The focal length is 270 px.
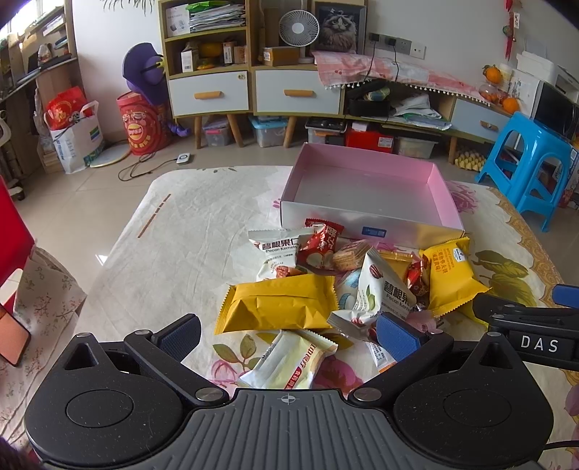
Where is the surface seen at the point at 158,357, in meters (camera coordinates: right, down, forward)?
(-0.043, 0.035, 0.076)

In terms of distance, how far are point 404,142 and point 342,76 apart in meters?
0.445

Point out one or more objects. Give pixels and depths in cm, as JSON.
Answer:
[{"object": "pale cream packet", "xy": [289, 361], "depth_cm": 22.7}, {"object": "broad plain-yellow packet", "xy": [278, 303], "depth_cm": 23.6}]

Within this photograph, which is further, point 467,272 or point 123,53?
point 123,53

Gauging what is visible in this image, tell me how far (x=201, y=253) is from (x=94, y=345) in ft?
0.880

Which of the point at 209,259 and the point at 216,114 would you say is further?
the point at 216,114

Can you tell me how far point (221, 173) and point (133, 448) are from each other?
0.471 meters

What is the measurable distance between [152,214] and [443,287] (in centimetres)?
41.4

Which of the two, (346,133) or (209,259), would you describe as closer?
(209,259)

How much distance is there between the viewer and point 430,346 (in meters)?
0.082

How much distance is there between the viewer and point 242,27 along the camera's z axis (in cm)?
77.0

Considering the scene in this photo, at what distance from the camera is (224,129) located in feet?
3.795

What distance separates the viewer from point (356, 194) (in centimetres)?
41.5

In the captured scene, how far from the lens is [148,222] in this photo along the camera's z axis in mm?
377

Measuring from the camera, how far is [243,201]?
1.339ft

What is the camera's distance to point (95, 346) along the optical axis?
0.072 meters

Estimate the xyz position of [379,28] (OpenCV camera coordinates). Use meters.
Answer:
(0.434, -1.068, 0.918)

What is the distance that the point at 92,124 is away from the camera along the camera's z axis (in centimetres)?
110.4
